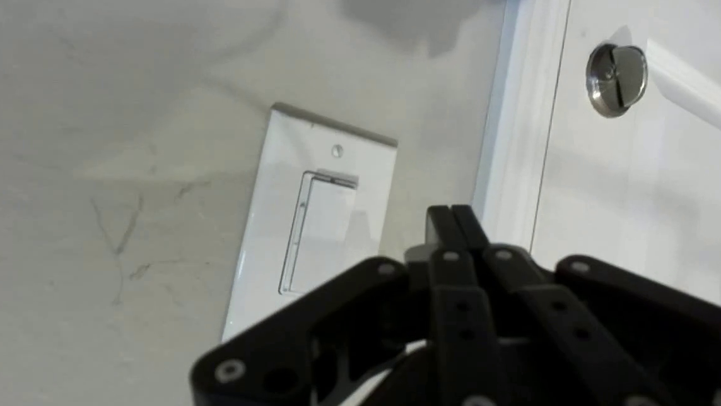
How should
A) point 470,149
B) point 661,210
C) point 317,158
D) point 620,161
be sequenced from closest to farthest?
1. point 317,158
2. point 470,149
3. point 620,161
4. point 661,210

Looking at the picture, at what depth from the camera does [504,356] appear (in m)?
0.09

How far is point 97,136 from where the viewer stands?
0.685ft

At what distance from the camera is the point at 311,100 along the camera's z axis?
25.7 cm

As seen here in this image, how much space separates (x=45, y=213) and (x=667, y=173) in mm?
500

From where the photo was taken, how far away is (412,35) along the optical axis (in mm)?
288

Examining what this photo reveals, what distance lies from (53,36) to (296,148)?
0.384 feet

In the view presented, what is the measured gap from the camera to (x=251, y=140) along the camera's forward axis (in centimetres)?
24.1

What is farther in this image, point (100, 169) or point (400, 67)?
point (400, 67)

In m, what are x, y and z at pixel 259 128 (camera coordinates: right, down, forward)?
(-0.053, -0.039, 0.243)

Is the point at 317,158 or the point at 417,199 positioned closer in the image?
the point at 317,158

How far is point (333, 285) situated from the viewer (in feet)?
0.37

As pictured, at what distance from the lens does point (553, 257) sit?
362mm

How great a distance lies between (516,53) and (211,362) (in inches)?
11.94

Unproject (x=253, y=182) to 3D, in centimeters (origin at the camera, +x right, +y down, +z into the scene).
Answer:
(-5.5, -1.1, 24.2)

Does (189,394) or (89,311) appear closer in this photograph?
(189,394)

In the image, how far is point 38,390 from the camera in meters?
0.20

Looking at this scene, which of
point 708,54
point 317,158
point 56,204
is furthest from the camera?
point 708,54

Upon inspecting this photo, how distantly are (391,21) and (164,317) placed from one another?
0.682 ft

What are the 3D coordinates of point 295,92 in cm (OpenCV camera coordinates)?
(-3.5, -6.0, 25.2)

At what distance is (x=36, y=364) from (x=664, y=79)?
527 mm

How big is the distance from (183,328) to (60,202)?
79 millimetres

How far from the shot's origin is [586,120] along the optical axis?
14.98 inches
